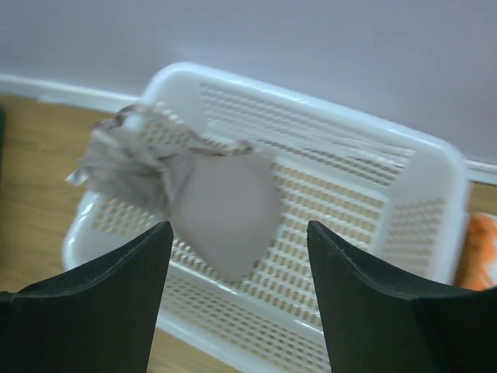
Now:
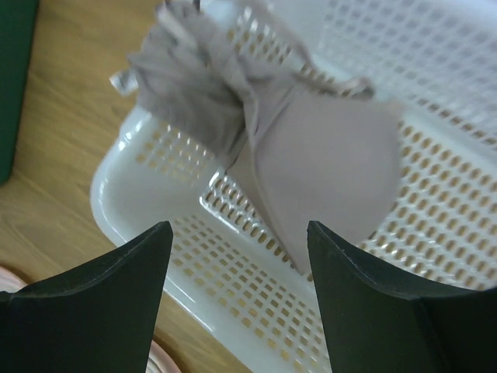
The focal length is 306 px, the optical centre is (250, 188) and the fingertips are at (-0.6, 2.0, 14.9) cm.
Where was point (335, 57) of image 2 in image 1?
[221, 130]
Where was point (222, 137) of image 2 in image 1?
[154, 199]
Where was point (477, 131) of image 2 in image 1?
[327, 161]
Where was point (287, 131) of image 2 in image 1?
[196, 186]
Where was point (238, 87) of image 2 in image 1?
[152, 165]
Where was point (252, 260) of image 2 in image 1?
[193, 283]
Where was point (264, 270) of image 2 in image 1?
[204, 288]
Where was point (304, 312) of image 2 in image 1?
[244, 314]
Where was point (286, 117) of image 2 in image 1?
[193, 177]
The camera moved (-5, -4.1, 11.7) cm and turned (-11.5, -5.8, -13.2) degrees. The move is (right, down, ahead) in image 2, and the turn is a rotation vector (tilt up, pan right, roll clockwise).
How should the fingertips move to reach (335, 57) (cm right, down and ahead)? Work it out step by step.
Same point in image 1: (221, 130)
Lens distortion: small
With the camera's turn undone = (221, 130) rotated by (11.5, 5.8, 13.2) degrees = (273, 62)
Shift in x = 273 - 335 = -62 px
Pixels from centre = 273 - 250 = 23 px
Depth = (focal length × move right - pixels from centre × move ahead) / shift = (306 × (-5) - 23 × 11.7) / (-62) = (-1530 - 269.1) / (-62) = -1799.1 / (-62) = 29.0 cm
Right of the camera ≈ 8.2 cm
Down from the camera ≈ -12.5 cm
Offset = (right, down, depth) - fingertips = (8.2, -12.5, 29.0) - (-0.6, 2.0, 14.9) = (8.8, -14.5, 14.1) cm
Between the fingers? no
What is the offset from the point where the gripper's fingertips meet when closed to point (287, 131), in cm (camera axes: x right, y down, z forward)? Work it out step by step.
Same point in image 1: (196, 186)
Lens distortion: small
With the camera's turn undone = (196, 186) rotated by (11.5, 5.8, 13.2) degrees = (235, 116)
Shift in x = 235 - 287 = -52 px
Pixels from centre = 235 - 250 = -15 px
Depth = (focal length × move right - pixels from centre × move ahead) / shift = (306 × (-5) - (-15) × 11.7) / (-52) = (-1530 - (-175.5)) / (-52) = -1354.5 / (-52) = 26.0 cm
Right of the camera = (x - centre x) × depth / focal length = (287 - 250) × 26.0 / 306 = 3.1 cm
Down from the camera = (y - centre y) × depth / focal length = (131 - 188) × 26.0 / 306 = -4.8 cm
Offset = (right, down, depth) - fingertips = (3.1, -4.8, 26.0) - (-0.6, 2.0, 14.9) = (3.7, -6.8, 11.1) cm
Between the fingers? no
